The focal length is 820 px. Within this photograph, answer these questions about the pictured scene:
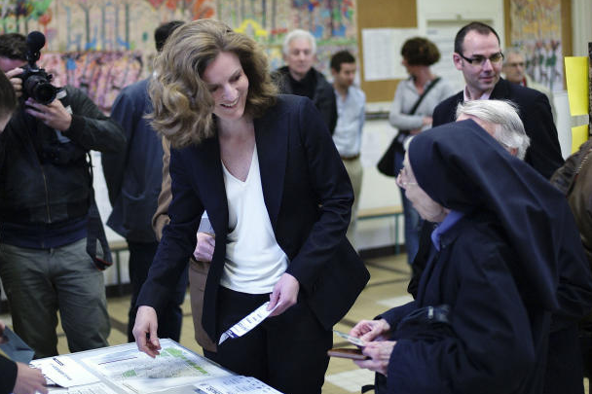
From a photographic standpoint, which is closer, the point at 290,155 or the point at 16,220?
the point at 290,155

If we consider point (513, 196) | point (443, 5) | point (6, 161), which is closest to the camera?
point (513, 196)

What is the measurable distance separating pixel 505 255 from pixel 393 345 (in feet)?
1.06

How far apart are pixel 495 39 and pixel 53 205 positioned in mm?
1945

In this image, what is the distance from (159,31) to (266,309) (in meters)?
1.91

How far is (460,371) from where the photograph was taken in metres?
1.59

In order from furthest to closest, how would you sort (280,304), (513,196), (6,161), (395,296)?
(395,296), (6,161), (280,304), (513,196)

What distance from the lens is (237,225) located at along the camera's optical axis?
7.67ft

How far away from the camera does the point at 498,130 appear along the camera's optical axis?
2351 millimetres

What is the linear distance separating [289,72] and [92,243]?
2.68 m

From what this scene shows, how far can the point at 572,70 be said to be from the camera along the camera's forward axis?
3.34 m

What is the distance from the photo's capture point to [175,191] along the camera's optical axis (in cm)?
246

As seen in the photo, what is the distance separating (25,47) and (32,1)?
122 inches

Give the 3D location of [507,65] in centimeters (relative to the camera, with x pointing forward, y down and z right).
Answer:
(714, -113, 182)

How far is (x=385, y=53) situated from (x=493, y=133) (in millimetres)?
5395

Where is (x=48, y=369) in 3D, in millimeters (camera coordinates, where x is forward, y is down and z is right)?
(2274, 480, -690)

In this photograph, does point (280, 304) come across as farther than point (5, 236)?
No

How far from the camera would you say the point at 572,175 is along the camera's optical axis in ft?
8.84

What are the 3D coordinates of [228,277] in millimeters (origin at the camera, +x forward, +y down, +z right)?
(2351, 231, -194)

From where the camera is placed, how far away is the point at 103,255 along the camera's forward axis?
3.18 metres

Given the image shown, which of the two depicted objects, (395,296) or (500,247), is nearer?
(500,247)

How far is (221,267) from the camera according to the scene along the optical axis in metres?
2.33

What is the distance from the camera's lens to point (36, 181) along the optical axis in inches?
120
